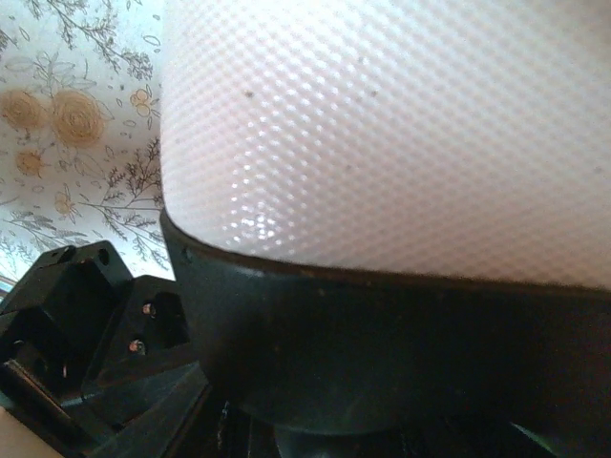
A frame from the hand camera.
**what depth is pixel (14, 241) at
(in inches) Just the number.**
12.0

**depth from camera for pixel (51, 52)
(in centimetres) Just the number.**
24.7

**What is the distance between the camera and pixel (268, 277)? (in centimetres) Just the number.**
5.0

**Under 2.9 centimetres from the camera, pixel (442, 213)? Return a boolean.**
False

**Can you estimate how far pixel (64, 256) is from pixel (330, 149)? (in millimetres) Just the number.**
153

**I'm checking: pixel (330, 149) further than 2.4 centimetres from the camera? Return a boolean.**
True

